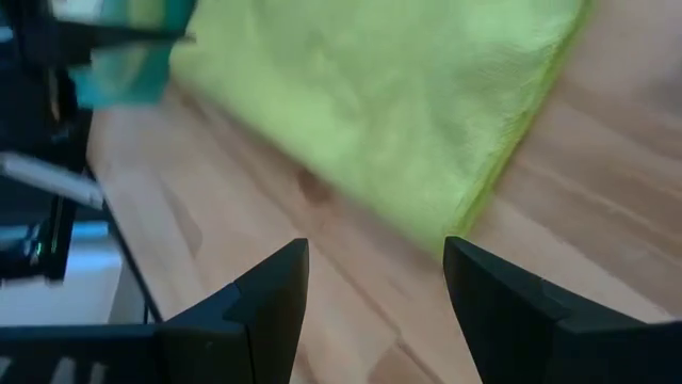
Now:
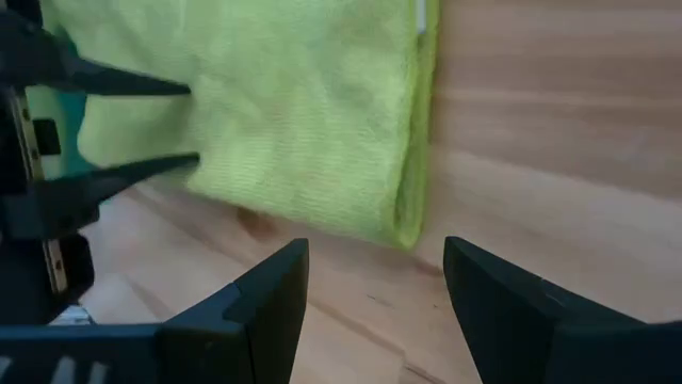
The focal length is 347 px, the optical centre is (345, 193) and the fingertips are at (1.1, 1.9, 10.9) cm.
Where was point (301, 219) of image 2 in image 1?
[365, 203]
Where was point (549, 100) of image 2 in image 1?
[594, 198]
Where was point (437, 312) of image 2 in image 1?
[446, 313]
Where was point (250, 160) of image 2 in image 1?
[335, 138]
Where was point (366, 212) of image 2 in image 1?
[429, 223]
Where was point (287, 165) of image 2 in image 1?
[368, 157]
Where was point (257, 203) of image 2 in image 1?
[327, 174]
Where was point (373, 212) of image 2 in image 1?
[435, 226]
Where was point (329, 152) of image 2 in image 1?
[412, 163]
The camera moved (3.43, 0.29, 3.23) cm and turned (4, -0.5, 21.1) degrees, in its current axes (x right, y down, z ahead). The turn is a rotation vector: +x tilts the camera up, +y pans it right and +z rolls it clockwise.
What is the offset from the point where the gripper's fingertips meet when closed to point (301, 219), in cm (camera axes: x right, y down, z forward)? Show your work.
In image 1: (365, 203)
Lens distortion: small
Corrected for the turn = (365, 203) rotated by (-4, 0.5, -21.1) degrees = (375, 218)
Parallax in x = 375 - 301 = 74 px
Pixels from centre = 375 - 345 = 30 px
Depth = (focal length * move right - pixels from centre * move ahead) / parallax = (347 * 3.43 - 30 * 3.23) / 74 = (1190.21 - 96.9) / 74 = 1093.31 / 74 = 14.8 cm
Right of the camera = (x - centre x) * depth / focal length = (301 - 345) * 14.8 / 347 = -1.9 cm
Down from the camera = (y - centre y) * depth / focal length = (219 - 193) * 14.8 / 347 = 1.1 cm
Offset = (right, down, depth) - fingertips = (-1.9, 1.1, 14.8) - (1.1, 1.9, 10.9) = (-3.0, -0.8, 3.9) cm
Between the fingers? no
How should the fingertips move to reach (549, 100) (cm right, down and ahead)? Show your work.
In image 1: (594, 198)
Lens distortion: small
Corrected for the turn = (594, 198) rotated by (-4, 0.5, -21.1) degrees = (587, 131)
Parallax in x = 587 - 549 = 38 px
Pixels from centre = 587 - 345 = 242 px
Depth = (focal length * move right - pixels from centre * move ahead) / parallax = (347 * 3.43 - 242 * 3.23) / 38 = (1190.21 - 781.66) / 38 = 408.55 / 38 = 10.8 cm
Right of the camera = (x - centre x) * depth / focal length = (549 - 345) * 10.8 / 347 = 6.3 cm
Down from the camera = (y - centre y) * depth / focal length = (100 - 193) * 10.8 / 347 = -2.9 cm
Offset = (right, down, depth) - fingertips = (6.3, -2.9, 10.8) - (1.1, 1.9, 10.9) = (5.2, -4.8, -0.1) cm
Between the fingers? no
